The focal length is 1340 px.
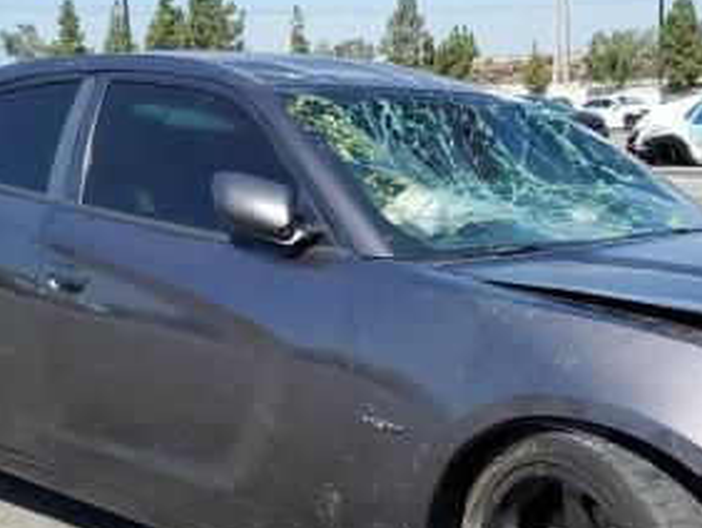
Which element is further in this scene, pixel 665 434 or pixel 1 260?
pixel 1 260

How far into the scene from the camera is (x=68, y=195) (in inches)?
161

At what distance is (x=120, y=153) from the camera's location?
401 cm

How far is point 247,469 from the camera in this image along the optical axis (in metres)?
3.40

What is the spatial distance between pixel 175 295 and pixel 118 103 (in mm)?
806

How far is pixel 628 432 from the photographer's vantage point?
8.61 ft

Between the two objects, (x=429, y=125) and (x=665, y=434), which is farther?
(x=429, y=125)

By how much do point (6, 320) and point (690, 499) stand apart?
92.4 inches

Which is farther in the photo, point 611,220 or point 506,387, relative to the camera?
point 611,220

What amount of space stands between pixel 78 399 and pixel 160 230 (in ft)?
1.89

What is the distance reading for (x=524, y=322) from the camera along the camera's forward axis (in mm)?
2871

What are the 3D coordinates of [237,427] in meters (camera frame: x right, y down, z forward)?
(-0.29, 0.42, 3.41)

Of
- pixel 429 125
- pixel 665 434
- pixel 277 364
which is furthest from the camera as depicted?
pixel 429 125

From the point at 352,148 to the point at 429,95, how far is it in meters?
0.61

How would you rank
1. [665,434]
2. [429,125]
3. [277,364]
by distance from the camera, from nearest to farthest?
[665,434] → [277,364] → [429,125]

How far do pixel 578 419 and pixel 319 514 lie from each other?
0.81 meters

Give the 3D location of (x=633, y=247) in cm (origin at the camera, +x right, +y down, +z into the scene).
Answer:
(74, -4, 346)

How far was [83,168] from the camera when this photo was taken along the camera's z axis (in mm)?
4085

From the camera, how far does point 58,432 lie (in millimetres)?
4011

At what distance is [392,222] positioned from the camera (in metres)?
3.37

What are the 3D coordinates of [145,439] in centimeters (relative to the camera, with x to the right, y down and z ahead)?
(-56, 48, 369)

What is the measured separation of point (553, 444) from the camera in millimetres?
2766

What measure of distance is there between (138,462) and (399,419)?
1010 millimetres
